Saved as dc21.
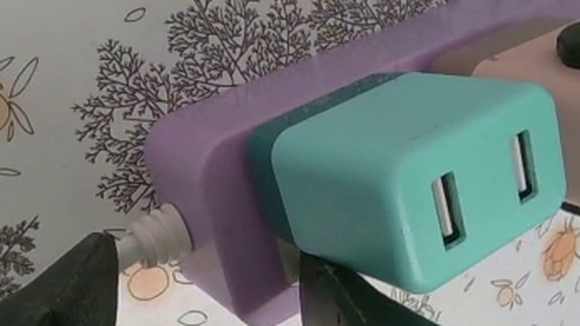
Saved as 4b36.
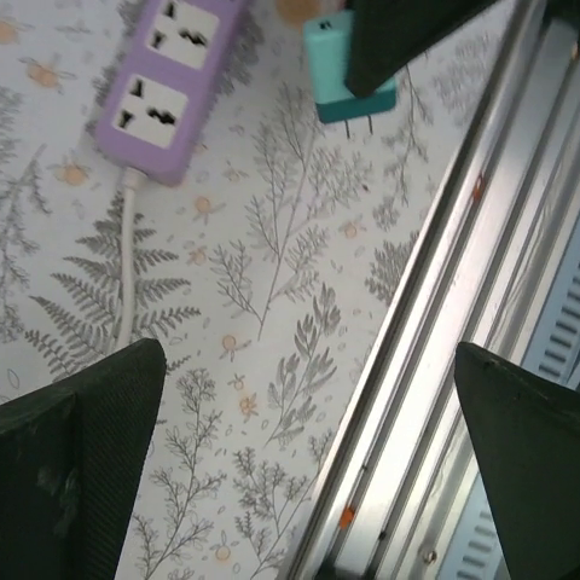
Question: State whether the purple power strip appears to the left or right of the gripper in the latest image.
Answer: Left

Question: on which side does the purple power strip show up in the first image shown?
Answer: Left

